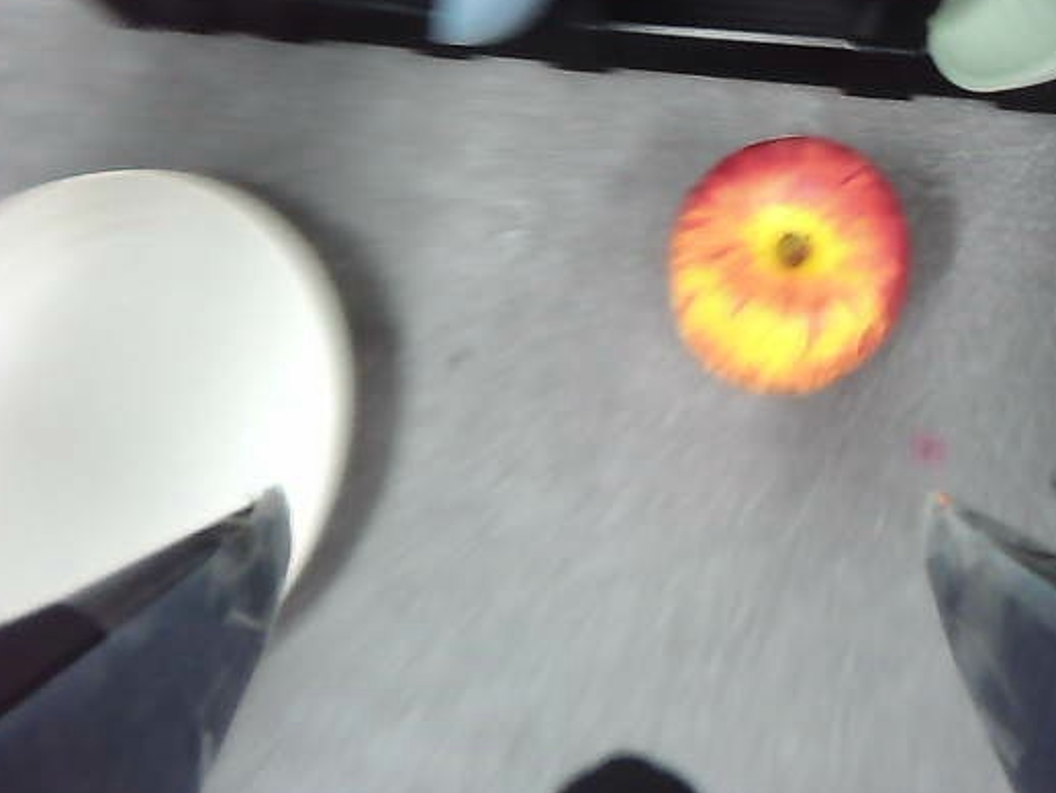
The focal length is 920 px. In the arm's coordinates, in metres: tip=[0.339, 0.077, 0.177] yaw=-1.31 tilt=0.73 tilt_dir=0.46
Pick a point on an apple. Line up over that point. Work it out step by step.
Apple: at (789, 248)
Going straight down, the gripper lands at: (696, 603)
Offset right in the image ≈ 0.032 m
Offset up in the image ≈ 0.088 m
Image right, in the arm's axes = (cos(yaw), sin(yaw)) = (cos(-1.31), sin(-1.31)) = (0.258, -0.966)
Image up, in the arm's axes = (-sin(yaw), cos(yaw)) = (0.966, 0.258)
Move = offset right × image right + offset up × image up = 0.032 × (0.258, -0.966) + 0.088 × (0.966, 0.258) = (0.093, -0.008) m
Goal = tip + move = (0.339, 0.077) + (0.093, -0.008) = (0.432, 0.069) m
Length of the move = √(0.093² + (-0.008)²) = 0.093 m
Lined up to begin with (within 0.02 m)? 0.093 ≥ 0.02, so no
